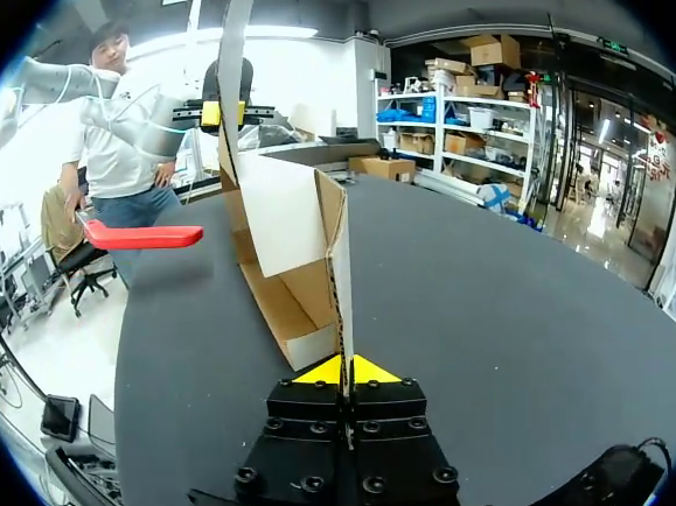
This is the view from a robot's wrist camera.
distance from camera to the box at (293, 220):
0.118 metres
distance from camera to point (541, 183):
1.857 metres
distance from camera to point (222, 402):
0.140 metres
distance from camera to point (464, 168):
2.607 metres
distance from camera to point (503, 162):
2.067 metres
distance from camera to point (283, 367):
0.172 metres
